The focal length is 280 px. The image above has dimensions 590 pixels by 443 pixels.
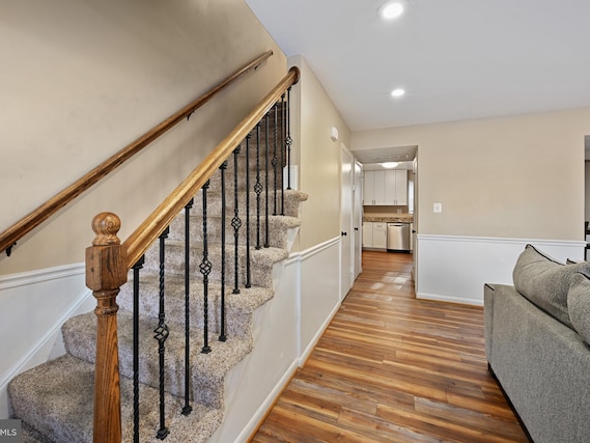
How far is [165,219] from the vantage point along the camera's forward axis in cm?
88

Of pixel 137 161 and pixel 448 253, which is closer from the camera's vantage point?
pixel 137 161

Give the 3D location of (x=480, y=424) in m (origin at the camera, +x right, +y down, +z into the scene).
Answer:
(1.04, 1.14, 1.62)

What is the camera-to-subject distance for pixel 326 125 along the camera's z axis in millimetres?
2660

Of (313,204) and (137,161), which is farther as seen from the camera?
(313,204)

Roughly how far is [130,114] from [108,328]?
4.84 feet

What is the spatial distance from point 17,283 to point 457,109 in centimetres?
397

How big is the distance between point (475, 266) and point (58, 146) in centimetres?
415

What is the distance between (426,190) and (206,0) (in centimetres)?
316

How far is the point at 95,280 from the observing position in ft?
2.24

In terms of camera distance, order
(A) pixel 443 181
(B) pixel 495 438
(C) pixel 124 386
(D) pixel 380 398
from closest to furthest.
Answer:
(C) pixel 124 386, (B) pixel 495 438, (D) pixel 380 398, (A) pixel 443 181

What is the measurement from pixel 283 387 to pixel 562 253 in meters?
3.39

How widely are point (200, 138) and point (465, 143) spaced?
314 cm

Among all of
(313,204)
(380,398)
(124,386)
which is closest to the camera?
(124,386)

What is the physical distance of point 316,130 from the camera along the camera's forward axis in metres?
2.38

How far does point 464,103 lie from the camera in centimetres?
299

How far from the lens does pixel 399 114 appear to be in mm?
3325

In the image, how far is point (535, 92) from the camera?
9.00 feet

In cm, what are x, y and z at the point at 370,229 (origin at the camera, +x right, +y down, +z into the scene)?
(208, 23, 786)

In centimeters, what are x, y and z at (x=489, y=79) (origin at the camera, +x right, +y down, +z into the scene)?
(165, -121, 246)

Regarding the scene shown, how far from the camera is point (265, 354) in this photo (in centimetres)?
160

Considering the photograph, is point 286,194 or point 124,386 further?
point 286,194

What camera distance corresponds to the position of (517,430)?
1.59 meters
